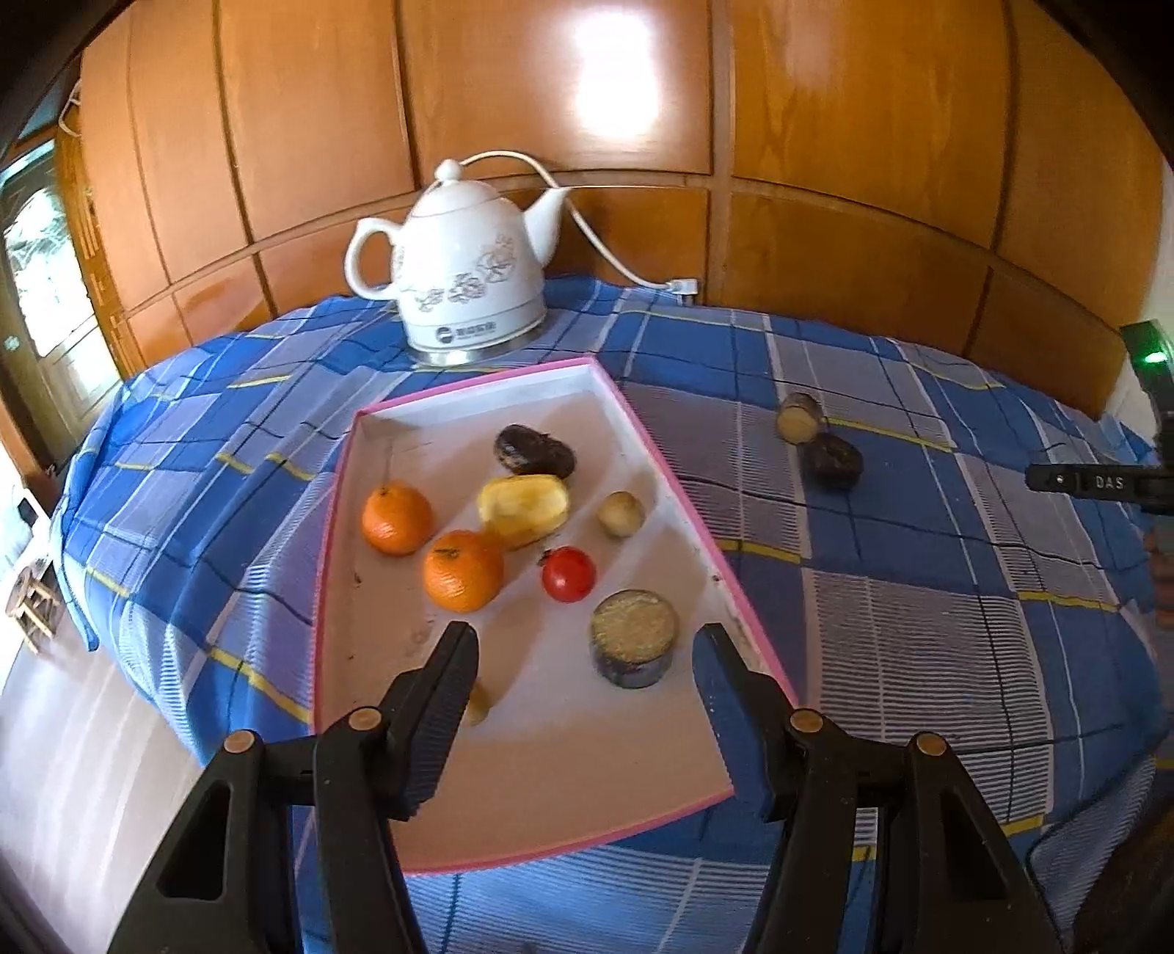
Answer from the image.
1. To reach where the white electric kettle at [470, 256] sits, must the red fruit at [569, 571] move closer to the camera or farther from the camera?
Farther.
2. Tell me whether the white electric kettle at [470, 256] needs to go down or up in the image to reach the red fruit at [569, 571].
Down.
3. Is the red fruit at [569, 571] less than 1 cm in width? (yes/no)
No.
